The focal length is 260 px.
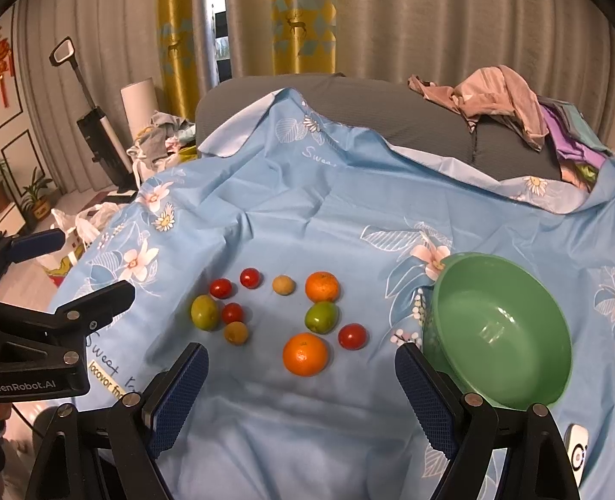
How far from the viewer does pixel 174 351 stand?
262 millimetres

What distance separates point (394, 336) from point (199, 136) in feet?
2.441

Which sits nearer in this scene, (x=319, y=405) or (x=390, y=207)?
(x=319, y=405)

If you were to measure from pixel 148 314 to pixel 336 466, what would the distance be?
298mm

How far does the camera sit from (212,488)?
0.514 ft

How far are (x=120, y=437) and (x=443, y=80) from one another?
45.31 inches

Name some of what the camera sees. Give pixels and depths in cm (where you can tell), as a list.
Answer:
- green fruit [322,317]: 28.5 cm
- white remote [578,453]
- empty green bowl [502,331]: 27.4 cm
- yellow-green fruit [204,312]: 28.5 cm

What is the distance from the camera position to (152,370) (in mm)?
221

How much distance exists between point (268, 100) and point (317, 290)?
50.6 centimetres

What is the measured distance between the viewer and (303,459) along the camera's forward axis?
0.611ft

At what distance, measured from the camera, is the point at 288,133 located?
0.601 metres

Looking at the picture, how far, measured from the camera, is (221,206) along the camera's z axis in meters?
0.438

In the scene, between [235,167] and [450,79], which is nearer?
[235,167]

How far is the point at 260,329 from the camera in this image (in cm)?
30.0

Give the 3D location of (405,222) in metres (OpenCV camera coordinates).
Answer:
(0.173, -0.051, 0.443)

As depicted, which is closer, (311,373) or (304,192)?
(311,373)

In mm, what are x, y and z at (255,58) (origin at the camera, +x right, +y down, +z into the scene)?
(-200, -782, 848)

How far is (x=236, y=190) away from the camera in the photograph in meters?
0.519
